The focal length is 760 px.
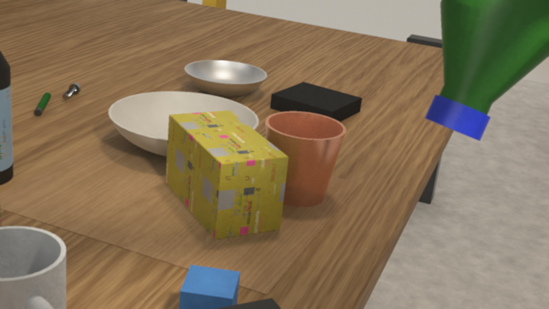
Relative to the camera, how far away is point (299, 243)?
0.705m

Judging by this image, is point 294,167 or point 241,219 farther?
point 294,167

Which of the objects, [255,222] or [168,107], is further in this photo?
[168,107]

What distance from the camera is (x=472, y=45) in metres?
0.362

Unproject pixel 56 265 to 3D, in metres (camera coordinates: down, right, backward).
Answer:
(0.066, -0.129, -0.448)

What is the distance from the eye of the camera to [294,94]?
1.062 metres

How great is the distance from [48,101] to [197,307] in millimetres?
529

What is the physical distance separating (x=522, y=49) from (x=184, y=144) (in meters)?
0.437

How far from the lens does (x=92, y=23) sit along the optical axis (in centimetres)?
142.0

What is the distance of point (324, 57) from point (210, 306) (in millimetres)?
878

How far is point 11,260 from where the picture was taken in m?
0.492

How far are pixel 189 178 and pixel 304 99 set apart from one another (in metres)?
0.347

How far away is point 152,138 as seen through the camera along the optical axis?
0.809 metres

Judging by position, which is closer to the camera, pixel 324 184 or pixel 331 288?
pixel 331 288

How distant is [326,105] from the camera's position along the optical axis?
1033 mm

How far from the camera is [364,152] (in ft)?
3.088

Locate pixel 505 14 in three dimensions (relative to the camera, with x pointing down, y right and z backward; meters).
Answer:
(-0.065, 0.107, -0.350)
